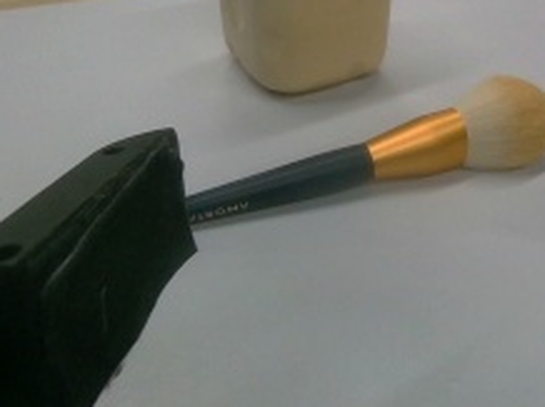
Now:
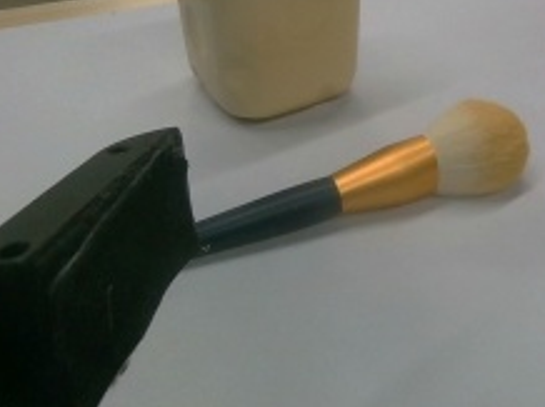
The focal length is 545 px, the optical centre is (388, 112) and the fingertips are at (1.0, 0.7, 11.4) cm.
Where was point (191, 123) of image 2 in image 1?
[226, 96]
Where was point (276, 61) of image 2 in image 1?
[312, 35]
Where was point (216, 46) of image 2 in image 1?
[254, 20]
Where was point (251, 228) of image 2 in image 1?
[284, 190]
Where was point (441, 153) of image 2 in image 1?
[471, 125]
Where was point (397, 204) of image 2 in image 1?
[427, 173]
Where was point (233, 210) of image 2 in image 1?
[269, 172]
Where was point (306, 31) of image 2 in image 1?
[341, 7]
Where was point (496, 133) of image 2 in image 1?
[525, 108]
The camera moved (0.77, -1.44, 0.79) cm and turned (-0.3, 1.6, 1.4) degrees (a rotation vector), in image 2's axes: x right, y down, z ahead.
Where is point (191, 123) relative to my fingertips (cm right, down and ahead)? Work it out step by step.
Same point in image 1: (226, 96)
Lens distortion: small
Corrected for the turn = (226, 96) rotated by (0.3, -1.6, -1.4) degrees = (209, 97)
Shift in y = 97 − 123 = -26 px
Pixels from centre = 97 − 112 = -15 px
Depth = (focal length × move down − pixels from centre × move ahead) ÷ shift = (545 × (-1.44) − (-15) × 0.79) ÷ (-26) = (-784.8 − (-11.85)) ÷ (-26) = -772.95 ÷ (-26) = 29.7 cm
Right of the camera = (x − centre x) × depth ÷ focal length = (191 − 388) × 29.7 ÷ 545 = -10.7 cm
Down from the camera = (y − centre y) × depth ÷ focal length = (123 − 112) × 29.7 ÷ 545 = 0.6 cm
Offset = (right, down, depth) − fingertips = (-10.7, 0.6, 29.7) − (1.0, 0.7, 11.4) = (-11.7, -0.1, 18.3) cm
Would the fingertips close on that exact spot? no
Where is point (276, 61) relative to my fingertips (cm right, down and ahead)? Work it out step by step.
Same point in image 1: (312, 35)
Lens distortion: small
Corrected for the turn = (312, 35) rotated by (0.3, -1.6, -1.4) degrees = (294, 34)
Shift in y = 34 − 61 = -27 px
Pixels from centre = 34 − 112 = -78 px
Depth = (focal length × move down − pixels from centre × move ahead) ÷ shift = (545 × (-1.44) − (-78) × 0.79) ÷ (-27) = (-784.8 − (-61.62)) ÷ (-27) = -723.18 ÷ (-27) = 26.8 cm
Right of the camera = (x − centre x) × depth ÷ focal length = (276 − 388) × 26.8 ÷ 545 = -5.5 cm
Down from the camera = (y − centre y) × depth ÷ focal length = (61 − 112) × 26.8 ÷ 545 = -2.5 cm
Offset = (right, down, depth) − fingertips = (-5.5, -2.5, 26.8) − (1.0, 0.7, 11.4) = (-6.5, -3.2, 15.4) cm
Would the fingertips close on that exact spot? no
